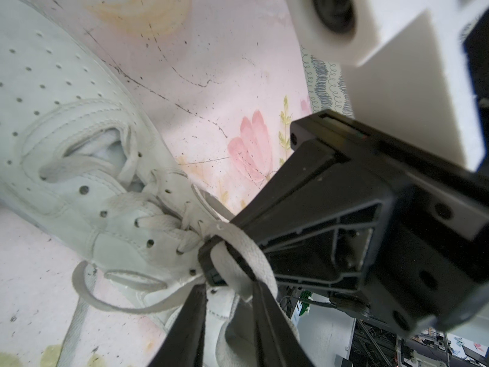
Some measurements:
**End effector frame, image vertical: up or down toward the shoe?**
Up

**How far is the shoe laterally from where the fingertips are?**
Left 3.1 inches

**How far must you still advance to be level with the shoe?**
1.0 inches

